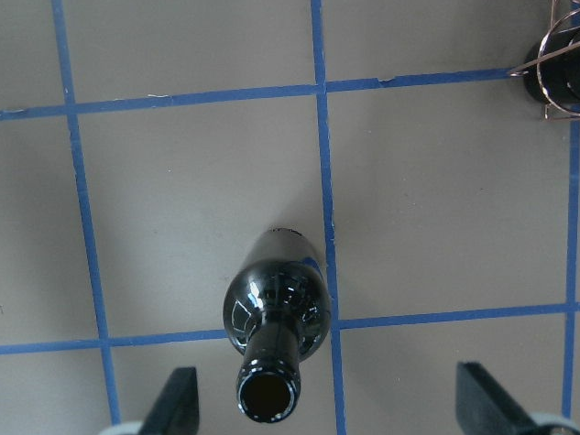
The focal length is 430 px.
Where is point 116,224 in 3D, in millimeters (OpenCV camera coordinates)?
(-173, 7, 428)

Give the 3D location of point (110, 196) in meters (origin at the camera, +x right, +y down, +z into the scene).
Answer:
(-0.178, -0.021, 0.424)

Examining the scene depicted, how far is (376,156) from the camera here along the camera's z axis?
1.366 ft

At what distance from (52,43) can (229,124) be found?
0.18m

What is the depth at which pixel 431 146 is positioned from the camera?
415 mm

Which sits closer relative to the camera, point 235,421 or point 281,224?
point 281,224

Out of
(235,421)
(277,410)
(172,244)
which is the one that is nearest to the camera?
(277,410)

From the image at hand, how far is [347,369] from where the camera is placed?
451 mm

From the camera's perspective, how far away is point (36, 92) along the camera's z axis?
408mm

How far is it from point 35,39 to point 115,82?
0.09 metres

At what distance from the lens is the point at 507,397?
0.12 metres

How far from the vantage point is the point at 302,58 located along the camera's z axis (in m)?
0.40

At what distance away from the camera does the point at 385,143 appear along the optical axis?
1.360 ft

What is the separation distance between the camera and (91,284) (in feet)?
1.44

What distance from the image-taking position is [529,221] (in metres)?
0.42

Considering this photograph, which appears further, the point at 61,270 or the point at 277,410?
the point at 61,270

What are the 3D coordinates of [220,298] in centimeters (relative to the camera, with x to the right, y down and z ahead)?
(-7.2, 8.3, 44.0)

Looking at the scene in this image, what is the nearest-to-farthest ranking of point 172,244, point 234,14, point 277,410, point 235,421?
1. point 277,410
2. point 234,14
3. point 172,244
4. point 235,421

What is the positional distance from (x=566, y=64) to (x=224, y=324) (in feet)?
1.04

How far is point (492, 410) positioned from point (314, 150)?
0.32m

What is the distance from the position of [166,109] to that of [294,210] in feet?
0.52

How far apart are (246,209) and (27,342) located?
0.27 meters
